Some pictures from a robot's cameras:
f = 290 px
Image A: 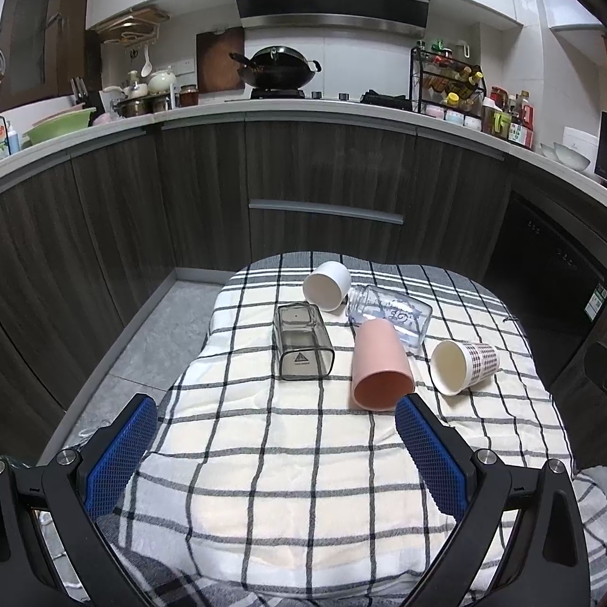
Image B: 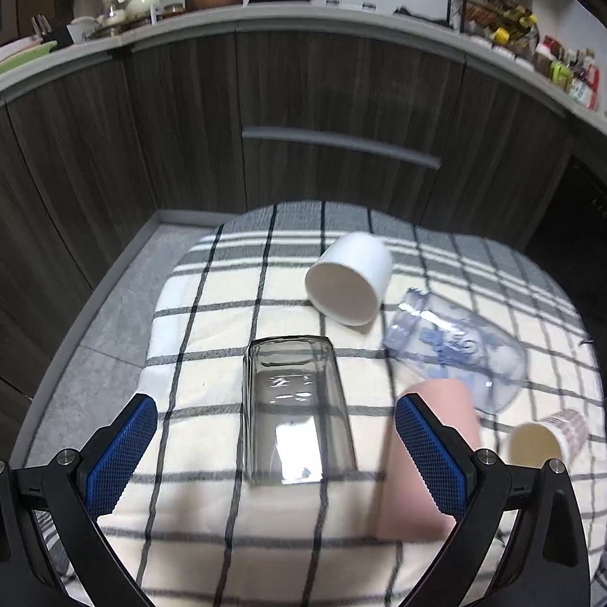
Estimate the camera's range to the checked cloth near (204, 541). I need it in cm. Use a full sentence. The distance from the camera to the checked cloth near (204, 541) is 15.1 centimetres.
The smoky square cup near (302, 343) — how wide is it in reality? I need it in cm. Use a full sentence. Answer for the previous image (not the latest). The breadth of the smoky square cup near (302, 343) is about 7.6 centimetres.
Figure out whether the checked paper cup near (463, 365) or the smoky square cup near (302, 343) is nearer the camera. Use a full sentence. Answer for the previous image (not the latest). Looking at the smoky square cup near (302, 343) and the checked paper cup near (463, 365), the camera sits closer to the checked paper cup.
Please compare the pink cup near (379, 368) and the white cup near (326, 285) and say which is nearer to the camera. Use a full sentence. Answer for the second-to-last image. Of the pink cup near (379, 368) and the white cup near (326, 285), the one in front from the camera's view is the pink cup.
